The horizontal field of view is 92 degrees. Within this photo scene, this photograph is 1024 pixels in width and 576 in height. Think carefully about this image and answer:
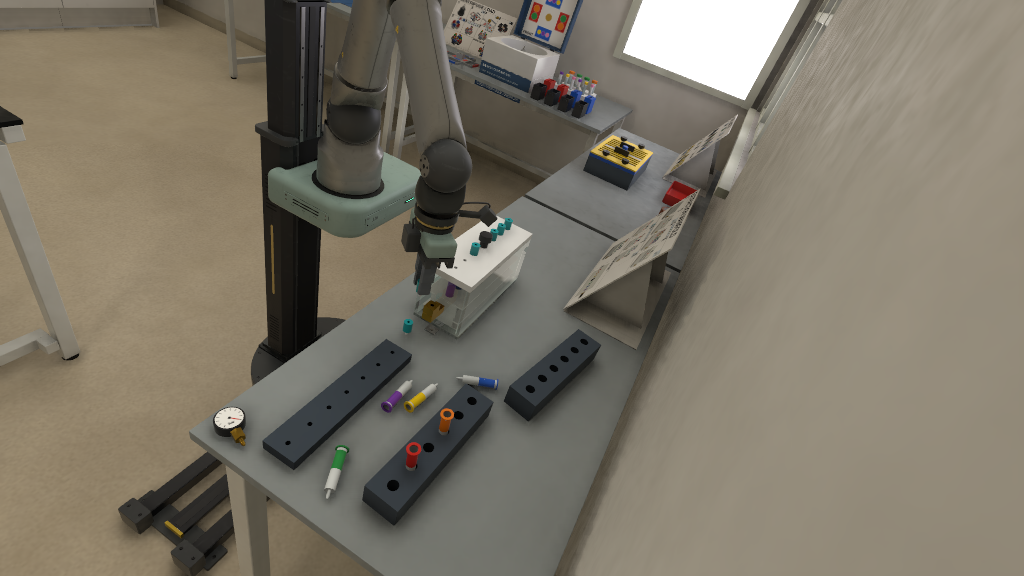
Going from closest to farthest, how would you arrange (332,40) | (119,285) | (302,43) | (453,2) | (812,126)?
1. (812,126)
2. (302,43)
3. (119,285)
4. (453,2)
5. (332,40)

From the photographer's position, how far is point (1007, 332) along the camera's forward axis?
154 millimetres

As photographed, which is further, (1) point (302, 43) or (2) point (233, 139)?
(2) point (233, 139)

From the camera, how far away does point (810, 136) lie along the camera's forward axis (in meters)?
0.68

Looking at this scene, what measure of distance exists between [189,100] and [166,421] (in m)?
2.56

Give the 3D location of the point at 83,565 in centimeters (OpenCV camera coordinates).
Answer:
(-104.6, 67.8, 120.6)

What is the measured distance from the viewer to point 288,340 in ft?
4.93

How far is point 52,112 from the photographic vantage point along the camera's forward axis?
2690mm

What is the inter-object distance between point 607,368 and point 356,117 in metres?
0.75

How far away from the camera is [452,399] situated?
836 millimetres

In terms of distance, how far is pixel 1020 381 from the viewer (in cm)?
14.0

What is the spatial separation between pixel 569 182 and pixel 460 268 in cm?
95.0

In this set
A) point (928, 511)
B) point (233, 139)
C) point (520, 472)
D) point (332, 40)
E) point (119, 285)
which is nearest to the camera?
point (928, 511)

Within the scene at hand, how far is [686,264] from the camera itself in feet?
5.75

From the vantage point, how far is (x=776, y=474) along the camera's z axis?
0.834 ft

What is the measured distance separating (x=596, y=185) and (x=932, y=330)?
5.582ft

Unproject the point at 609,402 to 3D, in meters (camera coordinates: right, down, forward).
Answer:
(0.195, 0.228, 0.985)

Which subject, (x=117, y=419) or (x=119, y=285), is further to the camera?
(x=119, y=285)

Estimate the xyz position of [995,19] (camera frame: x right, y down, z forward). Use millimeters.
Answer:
(280, -156, 286)

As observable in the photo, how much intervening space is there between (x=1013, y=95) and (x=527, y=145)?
3.48m

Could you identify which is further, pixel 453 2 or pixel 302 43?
pixel 453 2

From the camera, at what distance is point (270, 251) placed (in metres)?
1.32

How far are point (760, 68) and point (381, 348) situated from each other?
2.78m
